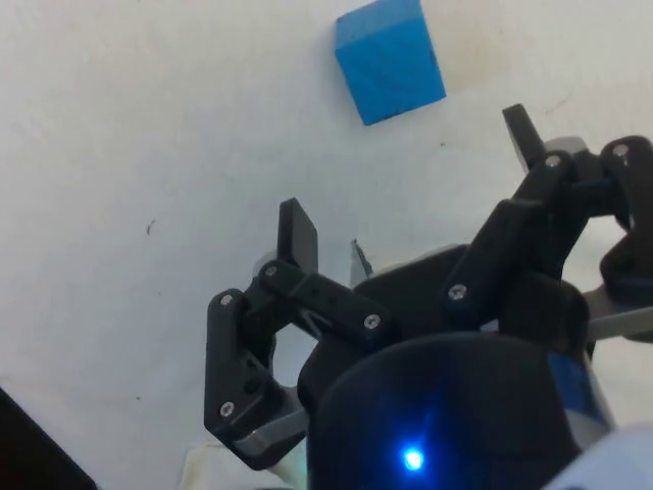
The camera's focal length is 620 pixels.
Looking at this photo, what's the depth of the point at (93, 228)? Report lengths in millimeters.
473
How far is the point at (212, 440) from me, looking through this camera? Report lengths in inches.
25
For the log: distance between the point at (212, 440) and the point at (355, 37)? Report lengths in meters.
0.46
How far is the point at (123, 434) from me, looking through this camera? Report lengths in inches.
25
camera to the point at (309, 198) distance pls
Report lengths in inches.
18
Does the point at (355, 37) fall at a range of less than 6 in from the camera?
No.
